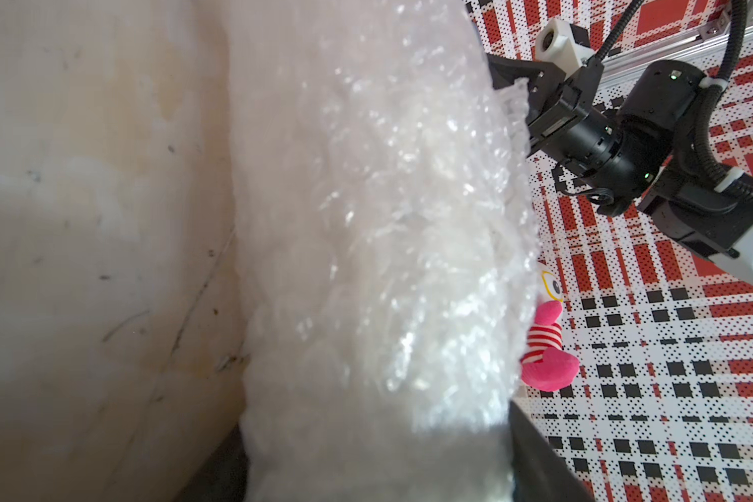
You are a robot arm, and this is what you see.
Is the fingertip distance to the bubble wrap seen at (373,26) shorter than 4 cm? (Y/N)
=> N
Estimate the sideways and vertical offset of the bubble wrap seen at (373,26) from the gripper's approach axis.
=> left by 0.1 cm, then up by 9.1 cm
